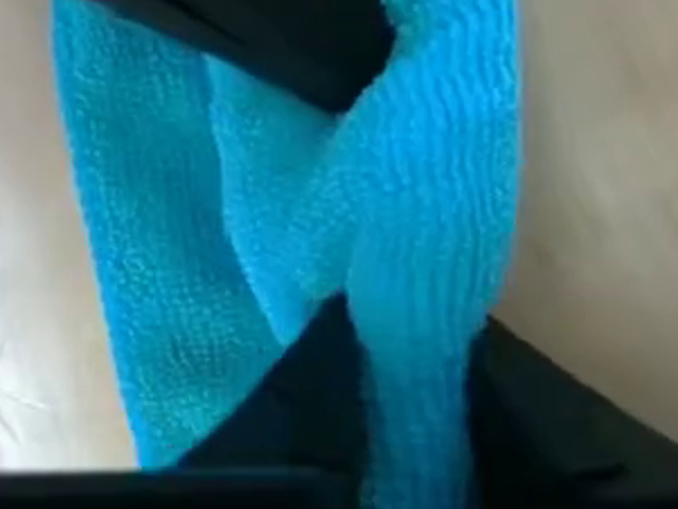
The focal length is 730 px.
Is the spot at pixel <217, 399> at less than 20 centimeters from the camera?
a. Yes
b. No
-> a
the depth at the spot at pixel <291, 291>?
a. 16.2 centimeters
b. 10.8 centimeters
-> b
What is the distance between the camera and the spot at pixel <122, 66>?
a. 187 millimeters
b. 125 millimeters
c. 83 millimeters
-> b
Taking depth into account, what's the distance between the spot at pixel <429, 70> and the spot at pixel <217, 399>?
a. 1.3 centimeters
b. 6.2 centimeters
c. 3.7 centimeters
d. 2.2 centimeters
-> b
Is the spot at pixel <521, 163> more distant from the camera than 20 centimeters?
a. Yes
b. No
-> b
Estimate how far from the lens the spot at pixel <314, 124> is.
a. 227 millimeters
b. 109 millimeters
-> b
